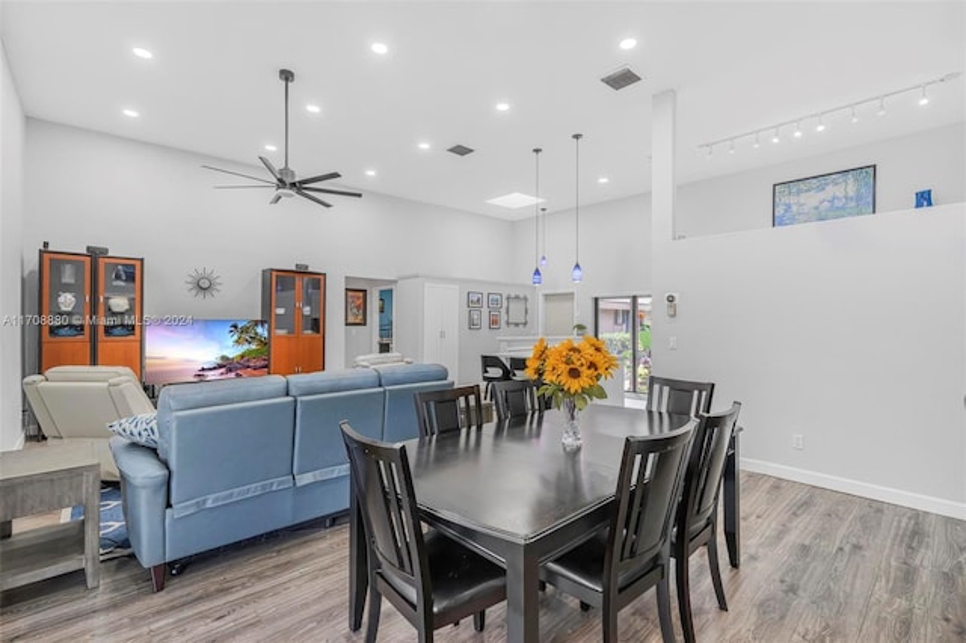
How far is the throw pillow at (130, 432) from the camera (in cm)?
259.2
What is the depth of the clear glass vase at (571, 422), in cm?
227.6
